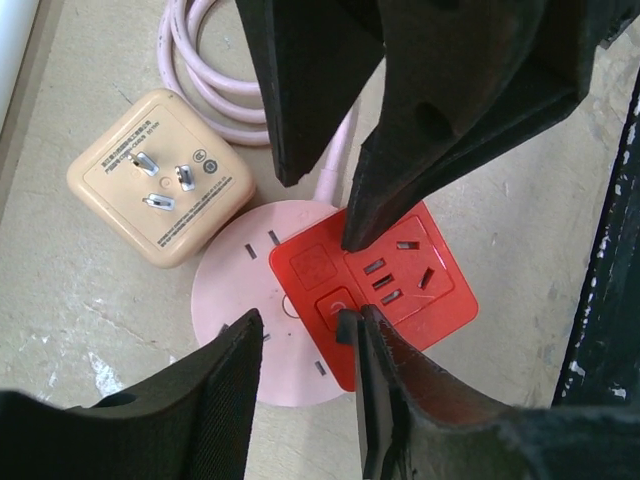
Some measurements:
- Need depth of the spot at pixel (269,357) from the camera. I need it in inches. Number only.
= 8.1
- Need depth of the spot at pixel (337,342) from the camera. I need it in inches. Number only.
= 5.9
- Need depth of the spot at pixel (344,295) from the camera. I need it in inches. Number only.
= 5.8
